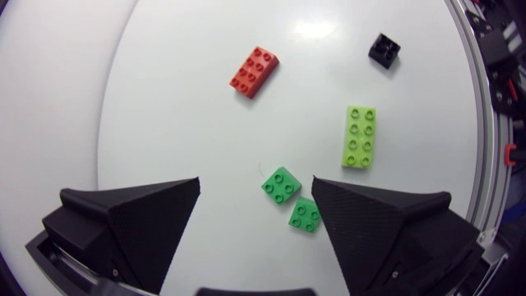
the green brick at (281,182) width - 3.5 cm.
